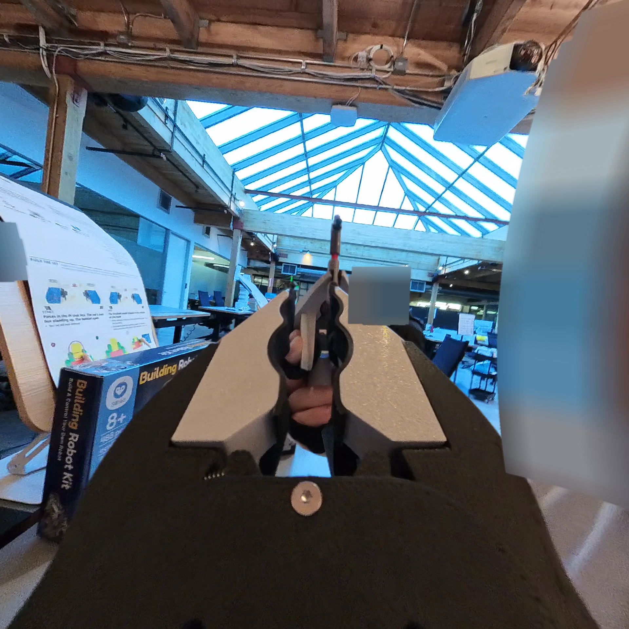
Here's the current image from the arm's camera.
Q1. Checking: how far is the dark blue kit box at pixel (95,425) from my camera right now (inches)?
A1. The range from the camera to the dark blue kit box at pixel (95,425) is 13 in.

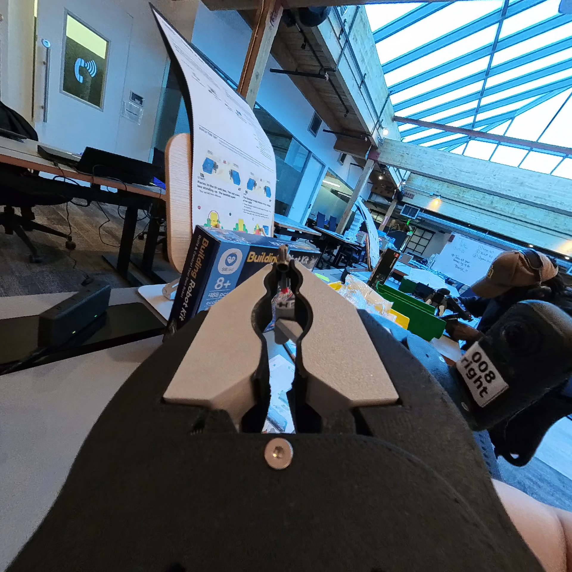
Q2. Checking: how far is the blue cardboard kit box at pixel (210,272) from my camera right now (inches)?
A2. The range from the camera to the blue cardboard kit box at pixel (210,272) is 14 in.

